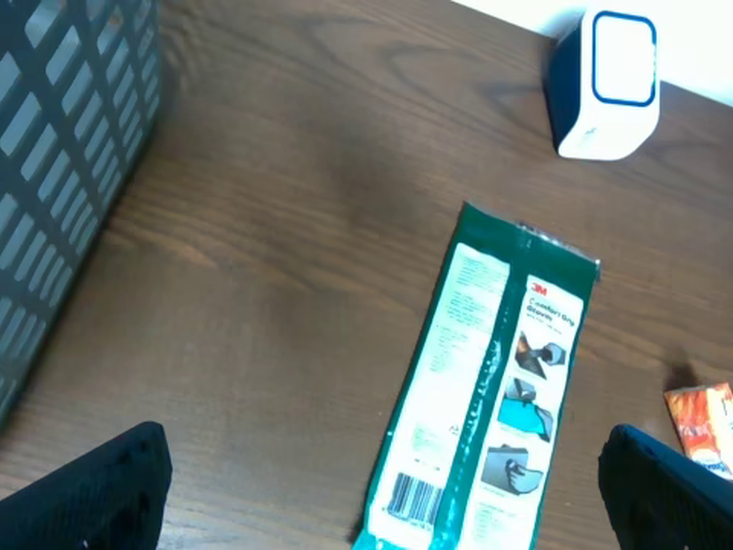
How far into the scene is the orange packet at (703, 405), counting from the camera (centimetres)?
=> 41 centimetres
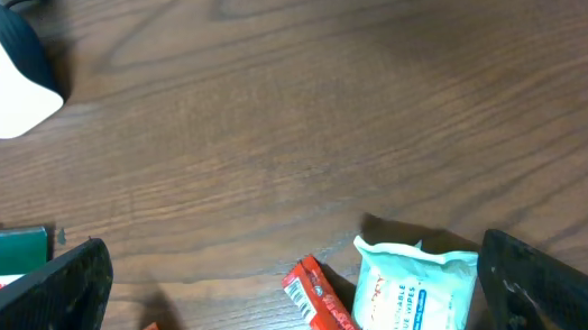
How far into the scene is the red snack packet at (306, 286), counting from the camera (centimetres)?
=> 27 centimetres
